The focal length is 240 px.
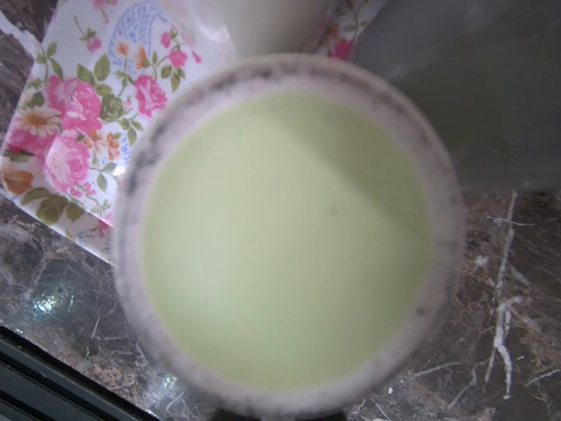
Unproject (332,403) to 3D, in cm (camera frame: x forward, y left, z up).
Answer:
(4.8, -1.1, -3.6)

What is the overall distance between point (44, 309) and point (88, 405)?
0.264 ft

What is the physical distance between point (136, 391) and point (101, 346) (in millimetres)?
43

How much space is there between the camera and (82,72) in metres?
0.126

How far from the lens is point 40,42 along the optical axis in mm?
125

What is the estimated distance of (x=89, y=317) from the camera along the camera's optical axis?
16.3 centimetres

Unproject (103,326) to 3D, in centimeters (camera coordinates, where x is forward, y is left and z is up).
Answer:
(16.5, 12.4, -7.6)

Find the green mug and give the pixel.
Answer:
(288,236)

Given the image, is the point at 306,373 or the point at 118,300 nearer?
the point at 306,373

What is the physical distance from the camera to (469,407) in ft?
0.616

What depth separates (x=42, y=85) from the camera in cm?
12.0

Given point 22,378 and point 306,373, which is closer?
point 306,373

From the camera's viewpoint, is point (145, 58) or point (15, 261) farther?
point (15, 261)

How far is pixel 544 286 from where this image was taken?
6.53 inches

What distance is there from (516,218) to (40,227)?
0.306m

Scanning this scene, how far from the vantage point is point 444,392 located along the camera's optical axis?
18.4cm

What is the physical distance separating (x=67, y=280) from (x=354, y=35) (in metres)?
0.226

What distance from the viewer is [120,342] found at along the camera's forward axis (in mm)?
168
